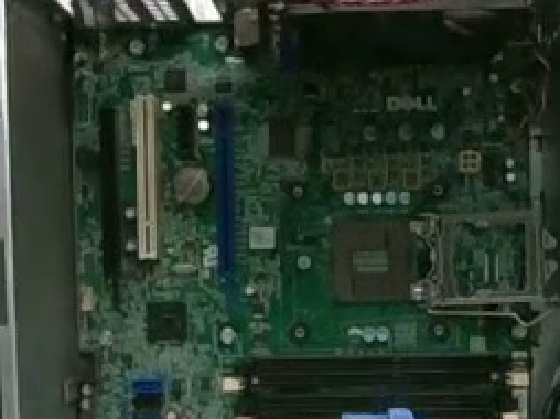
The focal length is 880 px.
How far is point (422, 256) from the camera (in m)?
0.469
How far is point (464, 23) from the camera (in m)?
0.359
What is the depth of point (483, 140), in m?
0.465
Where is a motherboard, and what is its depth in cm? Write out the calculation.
Location: (311, 245)
Edges: (78, 255), (545, 255)
Size in pixels = 545 - 78 = 467 px
Actual size ≈ 24.6 cm
Depth = focal length * actual size / size in pixels = 880 * 24.6 / 467 = 46.4 cm
